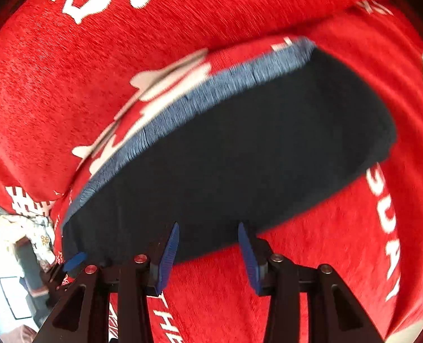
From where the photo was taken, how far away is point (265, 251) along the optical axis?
83 millimetres

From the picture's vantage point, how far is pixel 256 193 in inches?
5.46

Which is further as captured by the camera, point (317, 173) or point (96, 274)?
point (317, 173)

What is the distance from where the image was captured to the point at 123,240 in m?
0.208

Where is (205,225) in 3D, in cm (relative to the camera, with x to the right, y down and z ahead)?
(-0.6, 5.0, 15.4)

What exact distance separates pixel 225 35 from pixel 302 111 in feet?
0.482

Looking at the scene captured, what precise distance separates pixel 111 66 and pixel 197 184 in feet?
0.630

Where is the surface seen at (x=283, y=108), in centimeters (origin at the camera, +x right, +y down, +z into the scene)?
(6.2, -5.6, 13.5)

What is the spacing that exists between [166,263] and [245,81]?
0.165m

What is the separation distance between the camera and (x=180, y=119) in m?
0.179

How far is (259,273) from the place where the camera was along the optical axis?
6.9 centimetres

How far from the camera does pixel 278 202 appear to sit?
0.130 meters

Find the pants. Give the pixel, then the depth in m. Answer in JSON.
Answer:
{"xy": [226, 158], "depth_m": 0.153}

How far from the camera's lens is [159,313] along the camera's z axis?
0.160 meters

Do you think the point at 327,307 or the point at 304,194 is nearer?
the point at 327,307

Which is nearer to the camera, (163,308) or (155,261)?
(155,261)

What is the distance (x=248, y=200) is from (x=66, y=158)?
0.370m

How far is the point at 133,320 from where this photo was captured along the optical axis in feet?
0.128
